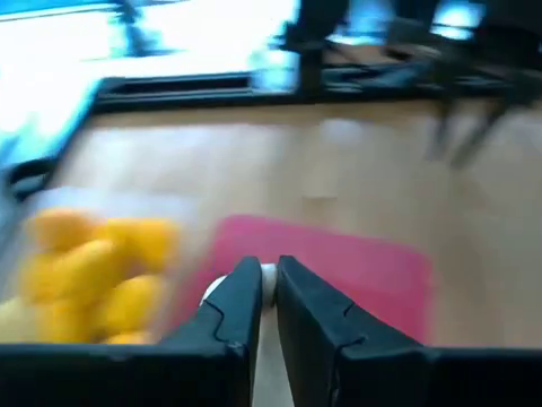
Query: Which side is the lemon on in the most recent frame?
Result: left
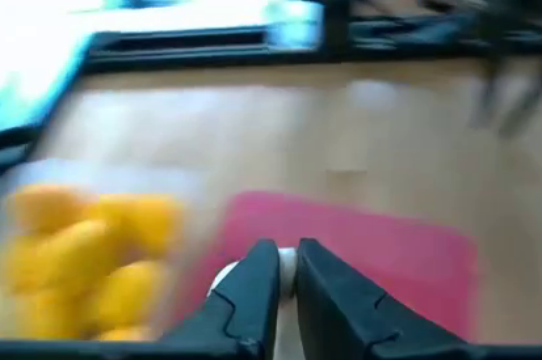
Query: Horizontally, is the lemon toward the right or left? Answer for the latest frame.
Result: left
